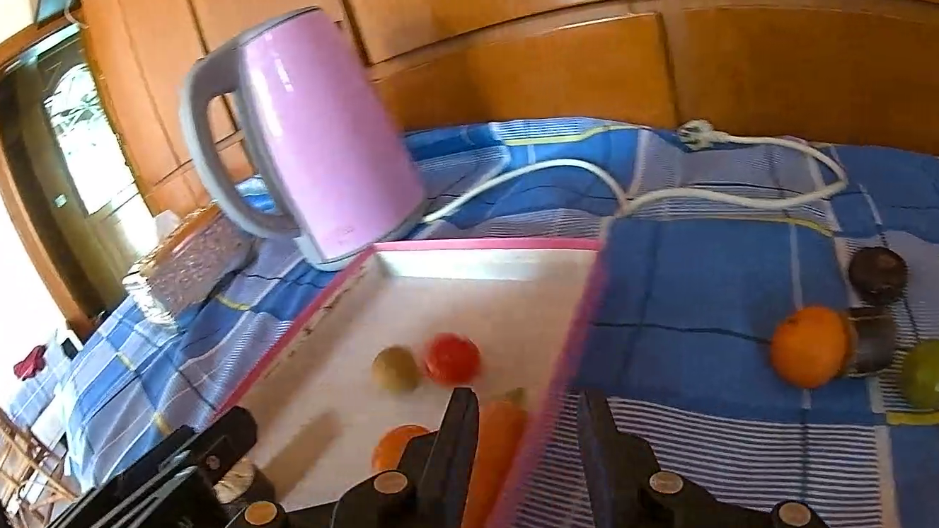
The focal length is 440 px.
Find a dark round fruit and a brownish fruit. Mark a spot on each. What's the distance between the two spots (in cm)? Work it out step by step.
Dark round fruit: at (879, 271), depth ≈ 19.0 cm
Brownish fruit: at (396, 367), depth ≈ 22.4 cm
Difference across the image ≈ 27.8 cm
Depth difference = 22.4 - 19.0 = 3.4 cm
Total distance = sqrt(difference across the image^2 + depth difference^2) = sqrt(27.8^2 + 3.4^2) = 28.0 cm
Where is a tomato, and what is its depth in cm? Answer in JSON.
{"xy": [452, 357], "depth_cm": 22.0}
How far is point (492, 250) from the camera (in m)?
0.28
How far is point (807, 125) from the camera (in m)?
0.35
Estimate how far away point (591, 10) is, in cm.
37.6
